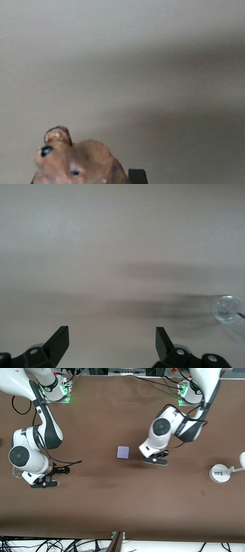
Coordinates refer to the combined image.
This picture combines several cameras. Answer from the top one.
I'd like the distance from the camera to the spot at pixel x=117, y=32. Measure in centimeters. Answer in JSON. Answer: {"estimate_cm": 26.8}
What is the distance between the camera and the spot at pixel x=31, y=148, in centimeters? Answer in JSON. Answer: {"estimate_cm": 29.7}
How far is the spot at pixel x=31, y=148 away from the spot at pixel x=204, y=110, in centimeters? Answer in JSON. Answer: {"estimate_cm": 13.9}
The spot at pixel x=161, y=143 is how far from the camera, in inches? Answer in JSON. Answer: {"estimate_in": 11.4}
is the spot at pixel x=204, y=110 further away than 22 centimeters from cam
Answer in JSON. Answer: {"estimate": true}
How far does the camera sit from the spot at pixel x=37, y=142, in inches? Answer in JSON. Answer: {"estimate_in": 11.6}
